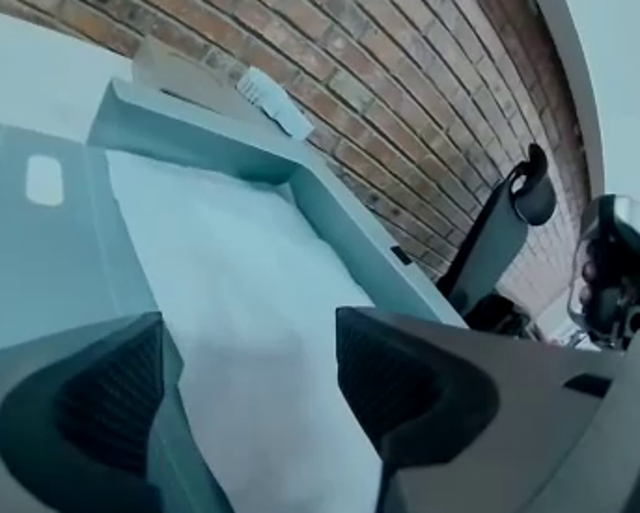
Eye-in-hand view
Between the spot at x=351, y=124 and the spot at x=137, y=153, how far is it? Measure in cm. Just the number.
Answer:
53.9
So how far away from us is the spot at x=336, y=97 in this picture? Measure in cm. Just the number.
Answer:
54.9
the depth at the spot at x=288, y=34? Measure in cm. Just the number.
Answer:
42.2
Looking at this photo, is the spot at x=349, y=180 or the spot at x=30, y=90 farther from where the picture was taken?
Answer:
spot at x=349, y=180
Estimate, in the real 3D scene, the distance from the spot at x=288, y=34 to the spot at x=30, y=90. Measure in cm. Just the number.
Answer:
46.5
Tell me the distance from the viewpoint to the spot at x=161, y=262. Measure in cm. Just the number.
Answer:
14.0
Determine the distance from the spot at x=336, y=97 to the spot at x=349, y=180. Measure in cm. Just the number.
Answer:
22.4
